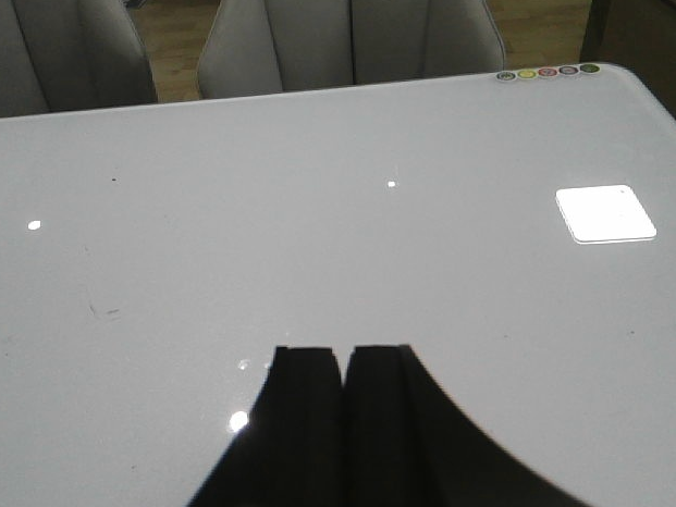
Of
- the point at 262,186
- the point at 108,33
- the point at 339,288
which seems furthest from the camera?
the point at 108,33

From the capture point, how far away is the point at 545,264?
49.3cm

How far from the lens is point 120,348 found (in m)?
0.466

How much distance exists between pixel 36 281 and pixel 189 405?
0.236m

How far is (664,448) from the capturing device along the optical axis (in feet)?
1.193

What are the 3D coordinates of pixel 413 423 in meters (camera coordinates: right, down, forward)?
(0.012, 0.028, 0.088)

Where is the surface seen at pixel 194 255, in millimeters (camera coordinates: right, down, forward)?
(-146, 2, 544)

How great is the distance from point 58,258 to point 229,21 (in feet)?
1.506

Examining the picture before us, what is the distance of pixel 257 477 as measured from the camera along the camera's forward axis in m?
0.074

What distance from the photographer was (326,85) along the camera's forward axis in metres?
0.901

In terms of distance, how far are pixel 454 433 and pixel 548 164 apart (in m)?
0.577

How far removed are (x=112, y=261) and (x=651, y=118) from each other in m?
0.638

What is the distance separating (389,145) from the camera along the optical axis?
2.159ft

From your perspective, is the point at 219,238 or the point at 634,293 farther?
the point at 219,238

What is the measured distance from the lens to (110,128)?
746 mm

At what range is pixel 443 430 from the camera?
0.271 feet

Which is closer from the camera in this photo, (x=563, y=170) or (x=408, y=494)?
(x=408, y=494)

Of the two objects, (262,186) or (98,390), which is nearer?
(98,390)

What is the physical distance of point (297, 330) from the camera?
463mm

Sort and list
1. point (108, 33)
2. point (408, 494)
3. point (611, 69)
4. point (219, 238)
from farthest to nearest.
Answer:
point (108, 33) > point (611, 69) > point (219, 238) > point (408, 494)

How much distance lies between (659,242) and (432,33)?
0.504m

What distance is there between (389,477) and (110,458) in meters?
0.375

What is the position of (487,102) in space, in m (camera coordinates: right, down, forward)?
(0.197, -0.200, 0.709)
